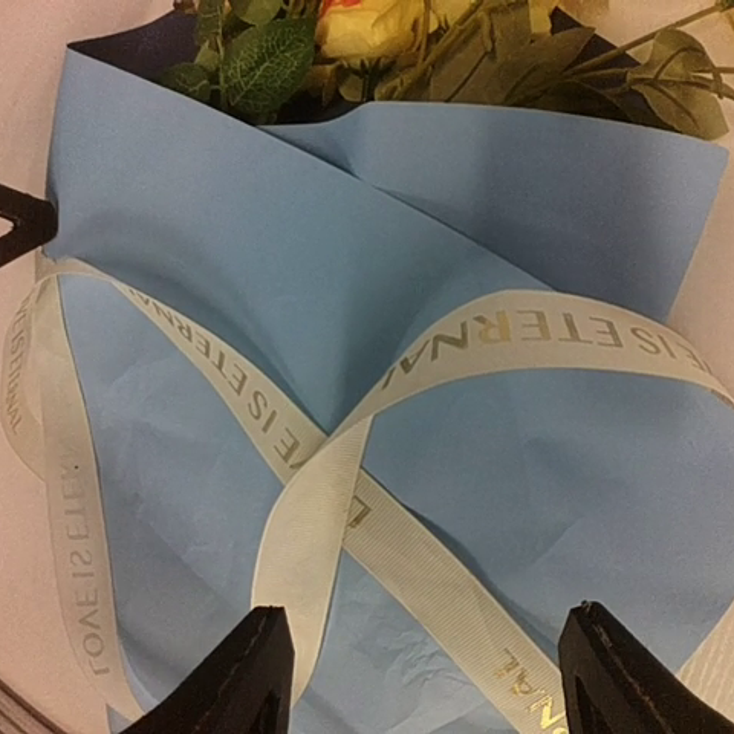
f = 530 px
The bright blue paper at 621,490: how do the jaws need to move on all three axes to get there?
1.9 inches right, 0.2 inches up, 1.4 inches forward
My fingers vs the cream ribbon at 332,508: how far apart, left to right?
1.1 inches left
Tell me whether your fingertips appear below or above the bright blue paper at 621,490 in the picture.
below
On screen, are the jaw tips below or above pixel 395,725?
above
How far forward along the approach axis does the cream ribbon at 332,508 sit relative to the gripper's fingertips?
2.0 inches
